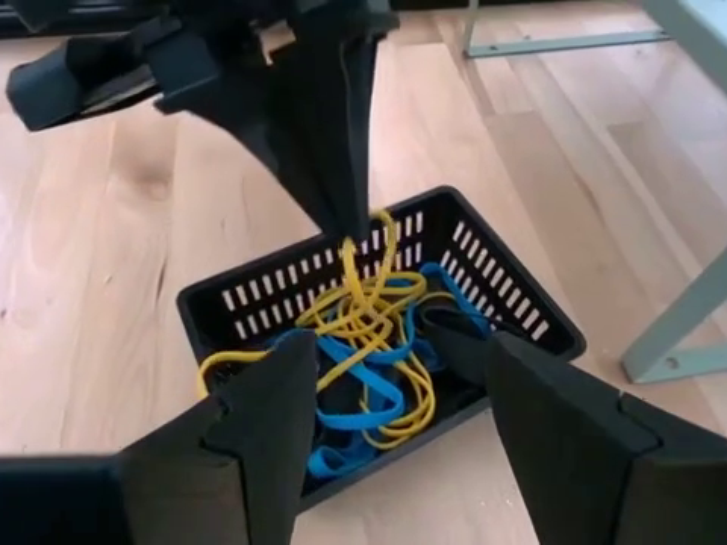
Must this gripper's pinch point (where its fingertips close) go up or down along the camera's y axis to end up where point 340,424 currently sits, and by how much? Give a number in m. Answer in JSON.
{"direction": "down", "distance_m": 0.048}

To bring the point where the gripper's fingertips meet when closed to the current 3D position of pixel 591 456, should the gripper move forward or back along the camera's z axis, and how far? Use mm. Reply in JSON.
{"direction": "back", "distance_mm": 42}

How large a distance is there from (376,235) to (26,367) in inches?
7.91

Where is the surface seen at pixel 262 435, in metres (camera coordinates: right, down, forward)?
(-0.013, 0.021, 0.065)

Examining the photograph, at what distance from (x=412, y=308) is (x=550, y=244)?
0.367ft

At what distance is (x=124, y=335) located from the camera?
0.28 m

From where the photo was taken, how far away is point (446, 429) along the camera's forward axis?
0.20 meters

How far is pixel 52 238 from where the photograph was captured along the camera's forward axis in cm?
31.2

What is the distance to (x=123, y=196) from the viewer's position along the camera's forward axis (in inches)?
13.16

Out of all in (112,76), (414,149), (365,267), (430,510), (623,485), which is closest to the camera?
(623,485)

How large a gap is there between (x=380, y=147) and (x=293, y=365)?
303mm

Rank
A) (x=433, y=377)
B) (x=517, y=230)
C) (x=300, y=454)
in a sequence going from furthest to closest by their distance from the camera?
(x=517, y=230)
(x=433, y=377)
(x=300, y=454)

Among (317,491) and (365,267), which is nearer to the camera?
(317,491)

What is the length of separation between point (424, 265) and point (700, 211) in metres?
0.20

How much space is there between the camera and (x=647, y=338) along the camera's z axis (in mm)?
245

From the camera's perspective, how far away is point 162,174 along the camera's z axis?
1.137 feet

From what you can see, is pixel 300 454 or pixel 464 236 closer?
pixel 300 454

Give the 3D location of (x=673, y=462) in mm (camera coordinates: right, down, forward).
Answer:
(35, 21, 55)

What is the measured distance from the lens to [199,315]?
9.19 inches

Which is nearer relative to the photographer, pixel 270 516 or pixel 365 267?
pixel 270 516

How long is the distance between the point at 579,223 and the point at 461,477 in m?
0.19

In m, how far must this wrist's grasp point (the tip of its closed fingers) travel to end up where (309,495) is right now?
0.10

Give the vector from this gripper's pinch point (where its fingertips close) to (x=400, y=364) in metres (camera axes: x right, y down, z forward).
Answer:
(0.008, 0.027, 0.131)

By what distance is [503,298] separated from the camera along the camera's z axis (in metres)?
0.25

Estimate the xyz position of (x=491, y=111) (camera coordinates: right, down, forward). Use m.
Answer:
(0.103, -0.130, 0.394)

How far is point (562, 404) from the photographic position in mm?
75

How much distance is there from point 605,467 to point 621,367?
0.772ft
